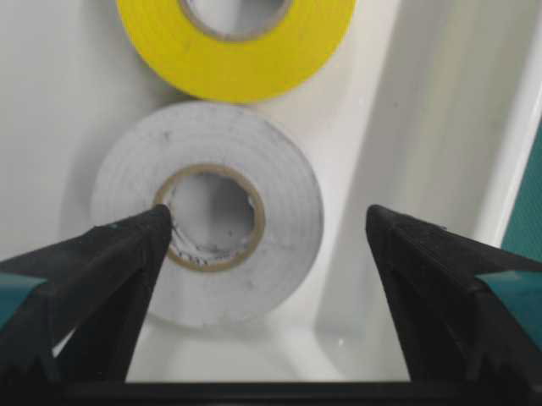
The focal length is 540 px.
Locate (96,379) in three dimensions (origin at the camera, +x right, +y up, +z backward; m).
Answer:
(-0.038, -0.041, -0.122)

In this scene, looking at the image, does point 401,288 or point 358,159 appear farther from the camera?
point 358,159

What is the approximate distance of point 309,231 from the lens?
0.173 meters

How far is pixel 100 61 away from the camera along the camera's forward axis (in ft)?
0.627

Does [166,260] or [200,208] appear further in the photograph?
[200,208]

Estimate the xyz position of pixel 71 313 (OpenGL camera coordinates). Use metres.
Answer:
(-0.035, -0.021, -0.098)

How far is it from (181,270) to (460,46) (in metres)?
0.117

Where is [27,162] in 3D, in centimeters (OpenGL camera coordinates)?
(-8.7, 1.3, -19.8)

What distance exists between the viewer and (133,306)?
0.449 feet

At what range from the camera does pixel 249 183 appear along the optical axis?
17.4 centimetres

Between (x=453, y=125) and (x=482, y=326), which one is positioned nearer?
(x=482, y=326)

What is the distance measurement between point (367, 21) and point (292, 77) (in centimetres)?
3.9

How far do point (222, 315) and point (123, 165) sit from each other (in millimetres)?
59

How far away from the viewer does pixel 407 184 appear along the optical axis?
0.627ft

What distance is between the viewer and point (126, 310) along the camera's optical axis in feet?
0.444

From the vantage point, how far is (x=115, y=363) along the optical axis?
0.125 meters

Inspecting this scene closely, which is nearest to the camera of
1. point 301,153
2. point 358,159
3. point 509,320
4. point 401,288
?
point 509,320

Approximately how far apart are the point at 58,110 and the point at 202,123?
0.060 meters

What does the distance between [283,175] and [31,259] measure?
84mm

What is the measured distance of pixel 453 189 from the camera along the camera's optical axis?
0.168 metres

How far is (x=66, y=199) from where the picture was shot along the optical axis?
0.199 m

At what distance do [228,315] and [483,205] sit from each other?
87mm

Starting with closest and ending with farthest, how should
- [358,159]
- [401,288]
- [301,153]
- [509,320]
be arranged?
[509,320] < [401,288] < [301,153] < [358,159]
